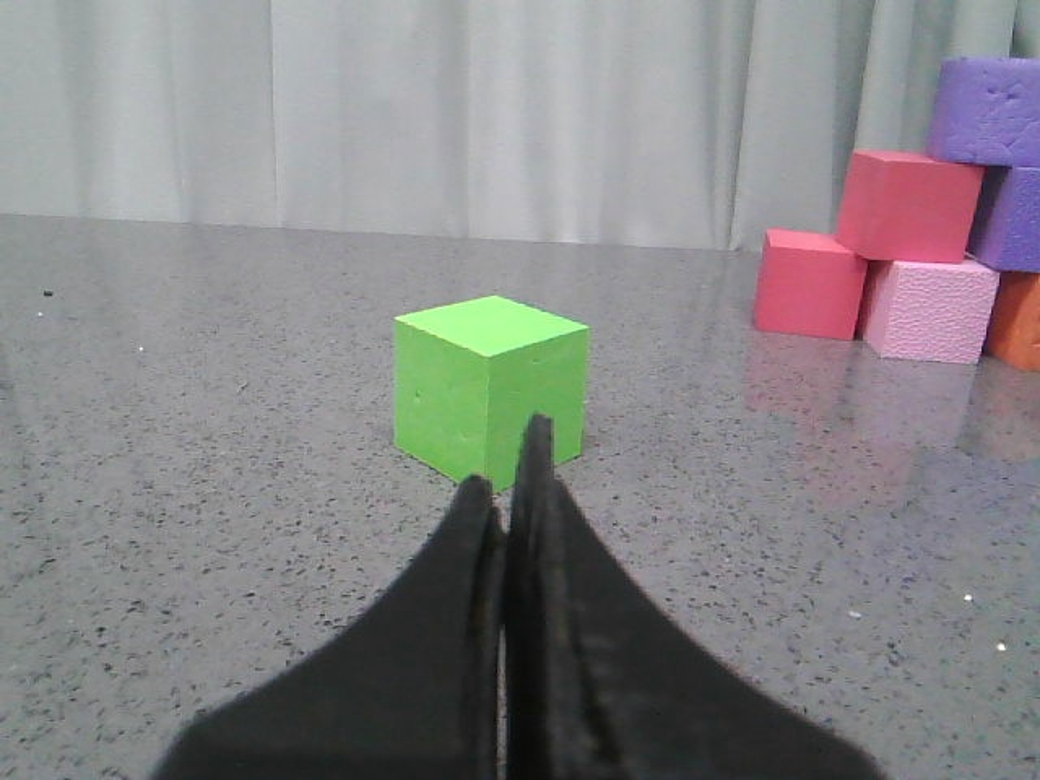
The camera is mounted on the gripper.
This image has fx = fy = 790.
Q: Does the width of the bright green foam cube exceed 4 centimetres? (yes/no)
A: Yes
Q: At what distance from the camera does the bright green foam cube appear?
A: 30.3 centimetres
